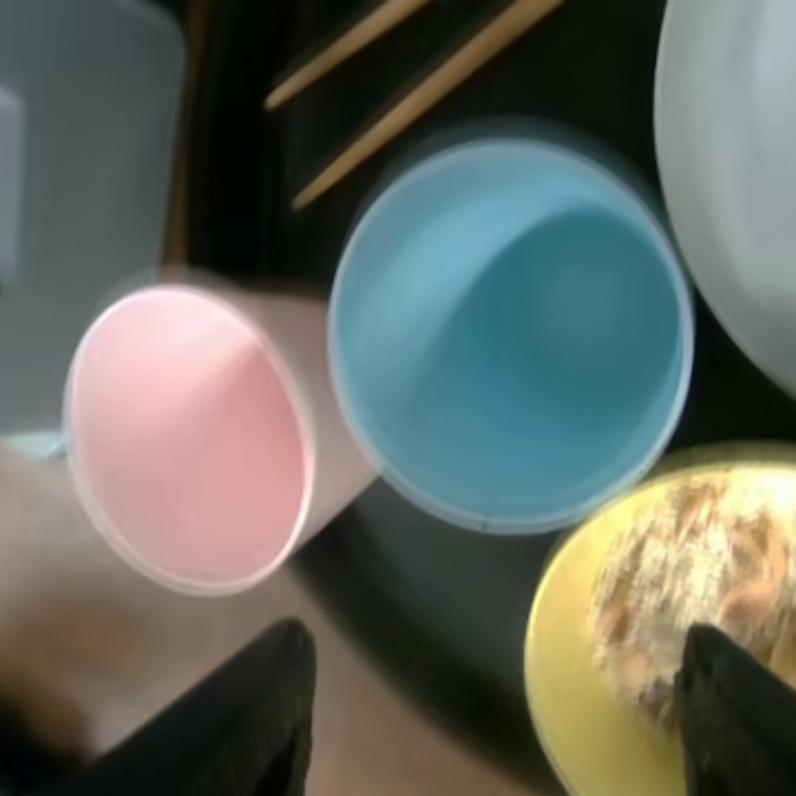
How far across, left or right, is the round black tray at (421, 584) from the jaws (mm)?
=> 26 mm to the left.
What vertical offset, in the gripper frame, lies between the wooden chopstick at (456, 76) and the gripper's approach axis (mm)?
=> 69 mm up.
Left or right of the claw is the wooden chopstick at (456, 76)?
=> Left.
